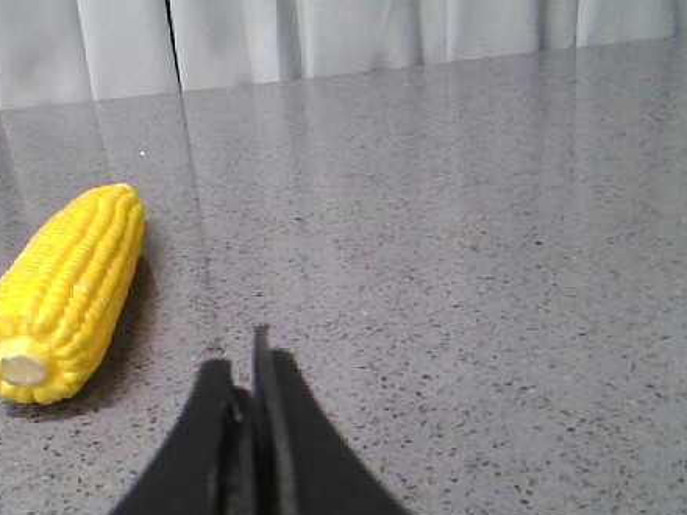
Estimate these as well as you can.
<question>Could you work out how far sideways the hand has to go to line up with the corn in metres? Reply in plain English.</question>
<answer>0.07 metres left, roughly.</answer>
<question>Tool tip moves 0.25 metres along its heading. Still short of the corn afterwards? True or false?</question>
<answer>false</answer>
